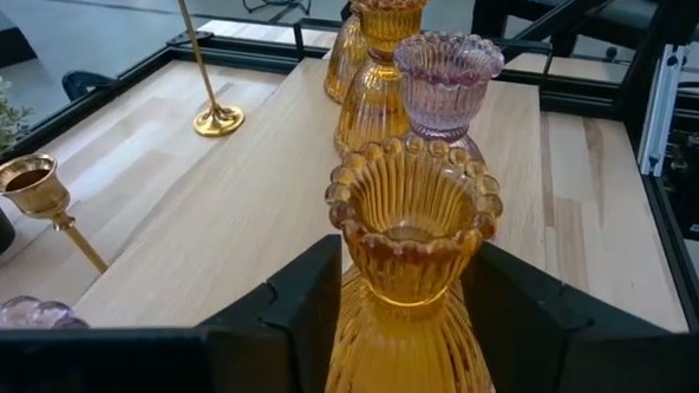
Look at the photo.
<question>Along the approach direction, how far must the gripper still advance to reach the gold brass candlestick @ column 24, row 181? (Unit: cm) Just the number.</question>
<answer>10.6</answer>
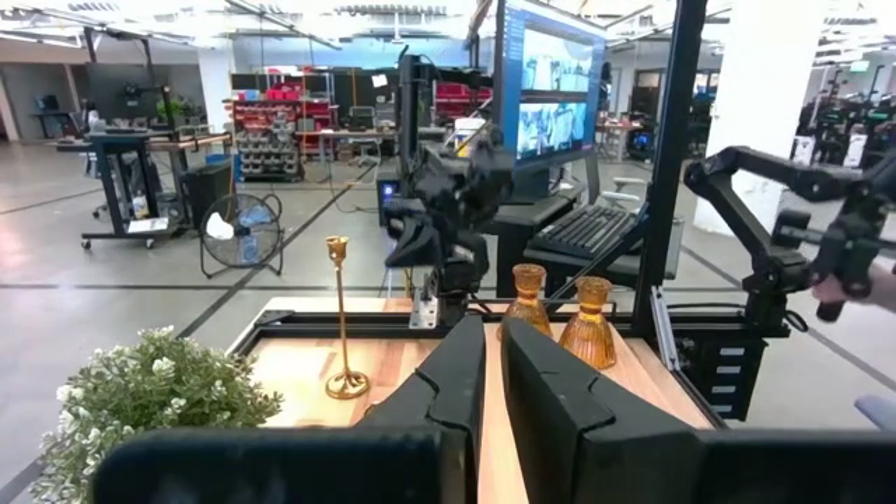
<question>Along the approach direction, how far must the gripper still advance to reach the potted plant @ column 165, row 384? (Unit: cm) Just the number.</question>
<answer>19.7</answer>
